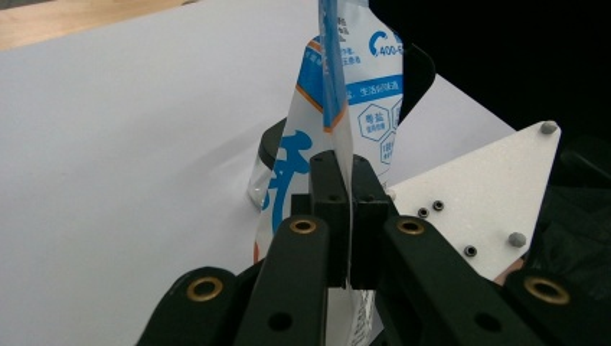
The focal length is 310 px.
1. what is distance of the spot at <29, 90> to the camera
29.5 cm
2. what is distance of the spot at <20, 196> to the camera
24.1 cm
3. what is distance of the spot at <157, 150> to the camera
29.8 cm
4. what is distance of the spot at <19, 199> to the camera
23.9 cm
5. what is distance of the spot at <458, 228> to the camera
12.6 cm
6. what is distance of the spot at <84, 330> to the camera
20.6 cm
